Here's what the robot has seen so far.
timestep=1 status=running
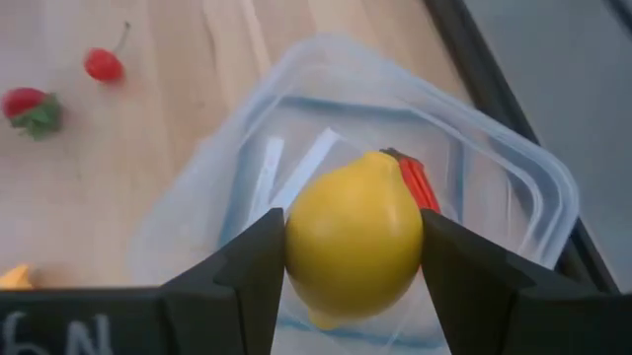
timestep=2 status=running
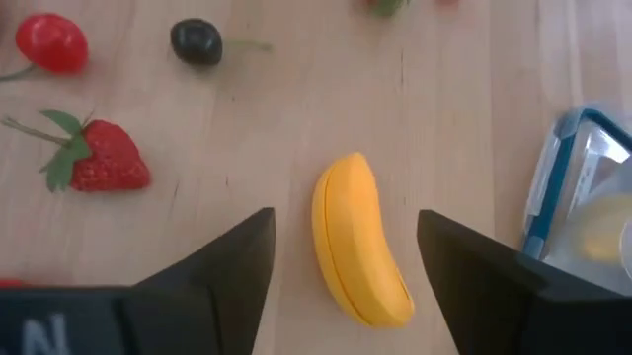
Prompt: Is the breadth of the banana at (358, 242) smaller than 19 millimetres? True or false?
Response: false

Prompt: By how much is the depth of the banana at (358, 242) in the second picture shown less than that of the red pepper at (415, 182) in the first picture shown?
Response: 49 millimetres

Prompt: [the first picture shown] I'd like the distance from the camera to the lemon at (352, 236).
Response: around 84 millimetres

